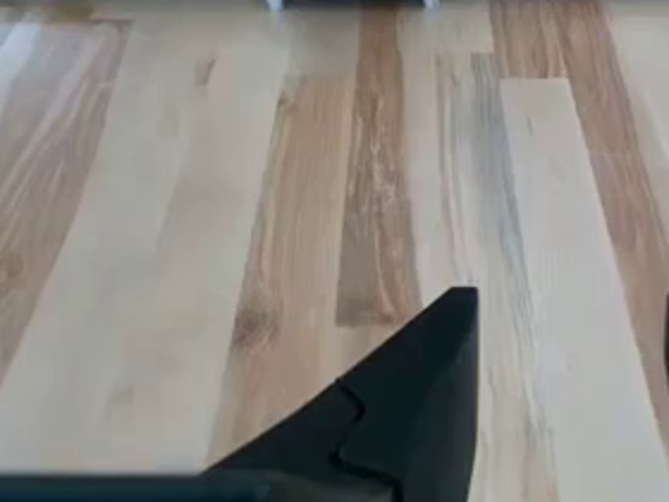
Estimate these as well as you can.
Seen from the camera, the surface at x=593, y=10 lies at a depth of five hundred eight millimetres.
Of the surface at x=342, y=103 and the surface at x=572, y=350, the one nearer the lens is the surface at x=572, y=350.
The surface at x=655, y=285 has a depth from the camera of three hundred forty-four millimetres.
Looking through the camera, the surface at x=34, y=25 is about five hundred forty millimetres away.
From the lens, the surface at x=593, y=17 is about five hundred one millimetres away.
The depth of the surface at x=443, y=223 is three hundred eighty-six millimetres.
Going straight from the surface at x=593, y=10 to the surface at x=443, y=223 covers two hundred thirty-three millimetres.
